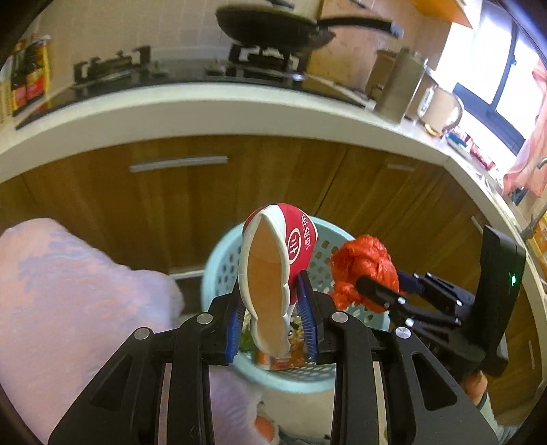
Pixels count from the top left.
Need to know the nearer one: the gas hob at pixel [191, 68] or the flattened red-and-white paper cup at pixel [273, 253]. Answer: The flattened red-and-white paper cup.
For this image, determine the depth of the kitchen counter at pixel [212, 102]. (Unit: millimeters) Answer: 212 millimeters.
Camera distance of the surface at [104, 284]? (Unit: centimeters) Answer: 14.7 centimeters.
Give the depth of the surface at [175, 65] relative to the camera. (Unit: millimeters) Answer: 311 millimeters.
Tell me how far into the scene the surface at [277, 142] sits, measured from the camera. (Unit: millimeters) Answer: 307 millimeters.
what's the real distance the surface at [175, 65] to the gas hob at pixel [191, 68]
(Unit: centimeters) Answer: 7.8 centimeters.
